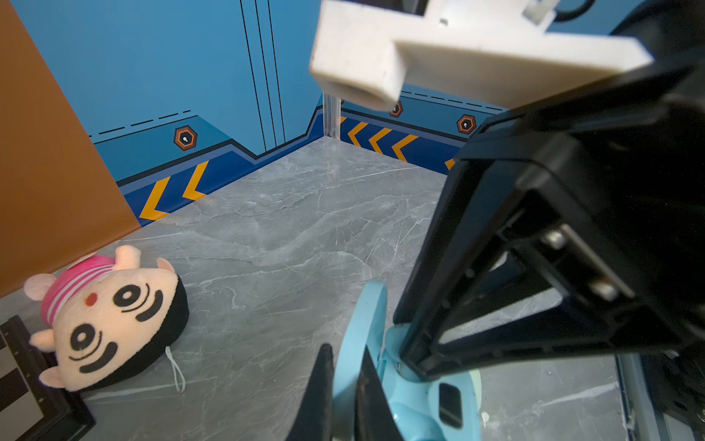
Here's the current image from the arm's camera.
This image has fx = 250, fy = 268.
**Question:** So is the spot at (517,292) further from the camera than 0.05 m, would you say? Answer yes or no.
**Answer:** yes

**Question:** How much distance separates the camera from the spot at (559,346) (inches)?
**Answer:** about 3.2 in

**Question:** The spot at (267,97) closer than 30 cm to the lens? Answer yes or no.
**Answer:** no

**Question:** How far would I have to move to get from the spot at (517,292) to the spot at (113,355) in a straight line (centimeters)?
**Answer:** about 32.9 cm

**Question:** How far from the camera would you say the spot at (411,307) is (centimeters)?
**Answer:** about 11.7 cm

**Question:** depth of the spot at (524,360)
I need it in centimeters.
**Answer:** about 8.7 cm

